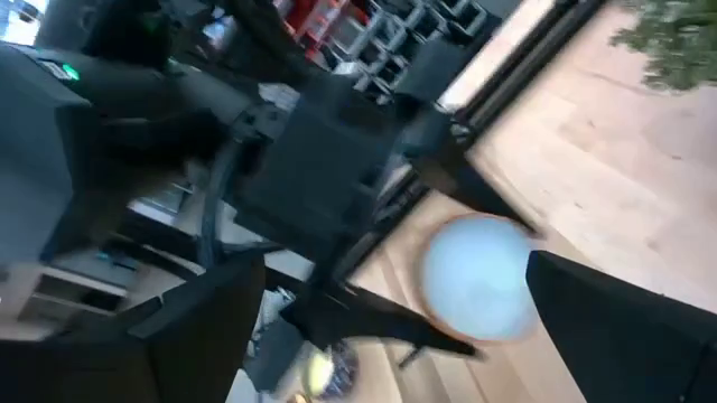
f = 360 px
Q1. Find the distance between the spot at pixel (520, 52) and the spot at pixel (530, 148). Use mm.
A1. approx. 198 mm

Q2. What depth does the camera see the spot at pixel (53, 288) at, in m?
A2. approx. 4.699 m

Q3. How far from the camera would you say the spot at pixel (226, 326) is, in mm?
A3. approx. 83 mm

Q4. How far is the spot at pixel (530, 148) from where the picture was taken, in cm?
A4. approx. 52.9 cm

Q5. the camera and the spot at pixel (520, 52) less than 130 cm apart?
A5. yes

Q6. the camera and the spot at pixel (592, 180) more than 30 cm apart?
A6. yes

